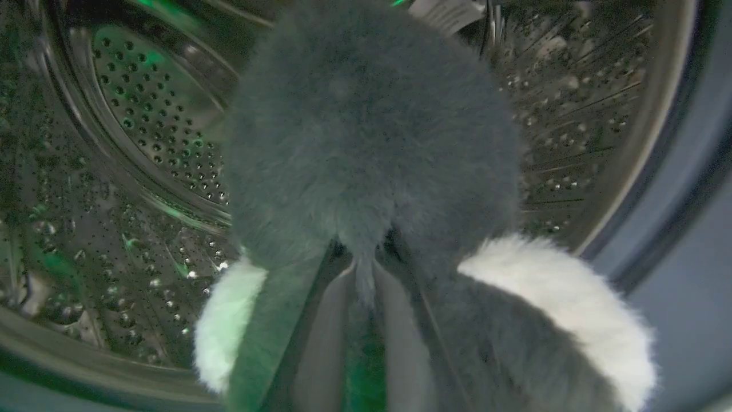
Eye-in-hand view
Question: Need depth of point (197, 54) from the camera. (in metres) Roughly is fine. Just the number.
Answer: 0.30

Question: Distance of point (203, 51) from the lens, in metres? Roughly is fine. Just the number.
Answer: 0.30

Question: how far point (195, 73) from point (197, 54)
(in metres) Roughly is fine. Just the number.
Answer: 0.02

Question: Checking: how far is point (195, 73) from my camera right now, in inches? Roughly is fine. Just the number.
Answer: 12

